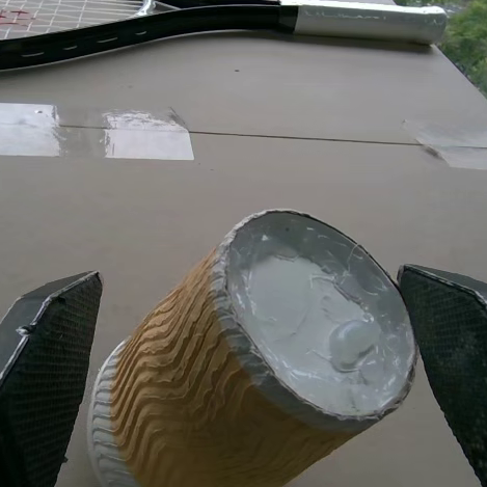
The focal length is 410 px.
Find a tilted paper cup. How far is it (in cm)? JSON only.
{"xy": [268, 374], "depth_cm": 7.2}
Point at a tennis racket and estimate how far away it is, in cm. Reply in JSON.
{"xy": [196, 20], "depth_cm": 34.9}
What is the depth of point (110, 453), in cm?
11.9
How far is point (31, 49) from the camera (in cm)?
28.5
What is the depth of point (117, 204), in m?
0.220
